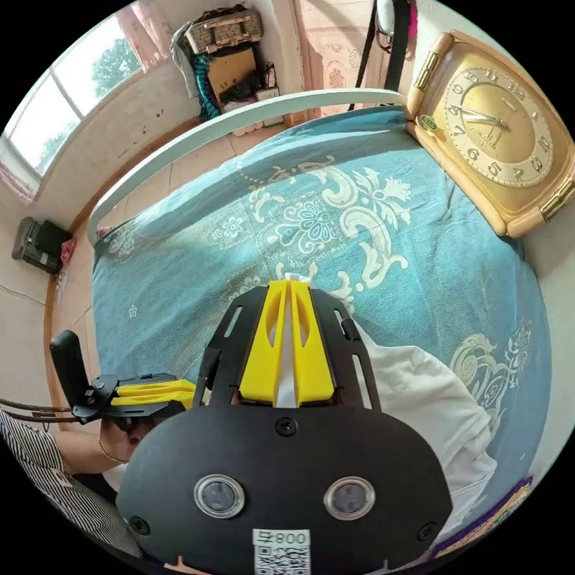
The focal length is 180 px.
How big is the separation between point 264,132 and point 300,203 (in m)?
1.441

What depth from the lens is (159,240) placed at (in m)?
0.296

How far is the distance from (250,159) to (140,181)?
9.44 inches

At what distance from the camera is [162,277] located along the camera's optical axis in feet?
0.897

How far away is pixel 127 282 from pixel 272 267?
31.1 cm

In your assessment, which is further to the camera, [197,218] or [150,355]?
[197,218]

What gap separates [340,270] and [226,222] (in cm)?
20.2

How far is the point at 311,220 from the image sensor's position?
260 millimetres

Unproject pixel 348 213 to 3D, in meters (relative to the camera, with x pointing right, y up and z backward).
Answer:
(0.094, 0.115, -0.256)

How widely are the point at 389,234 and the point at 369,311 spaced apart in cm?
12.1

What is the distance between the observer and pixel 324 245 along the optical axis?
9.81 inches

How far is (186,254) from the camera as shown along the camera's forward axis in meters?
0.278

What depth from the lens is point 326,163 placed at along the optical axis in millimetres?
285

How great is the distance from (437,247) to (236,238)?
321 mm

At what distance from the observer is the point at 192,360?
0.758ft

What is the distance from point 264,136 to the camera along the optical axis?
3.638 ft

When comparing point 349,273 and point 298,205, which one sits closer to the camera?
point 349,273

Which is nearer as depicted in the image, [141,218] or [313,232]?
[313,232]

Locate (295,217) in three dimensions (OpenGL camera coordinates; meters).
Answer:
(0.012, 0.107, -0.265)

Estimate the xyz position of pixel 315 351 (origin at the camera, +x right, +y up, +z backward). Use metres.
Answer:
(0.012, -0.027, -0.074)

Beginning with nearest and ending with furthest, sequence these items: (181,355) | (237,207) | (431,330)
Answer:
(431,330) → (181,355) → (237,207)

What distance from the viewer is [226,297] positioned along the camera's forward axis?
248 millimetres

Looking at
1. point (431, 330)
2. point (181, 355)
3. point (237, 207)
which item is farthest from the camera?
point (237, 207)
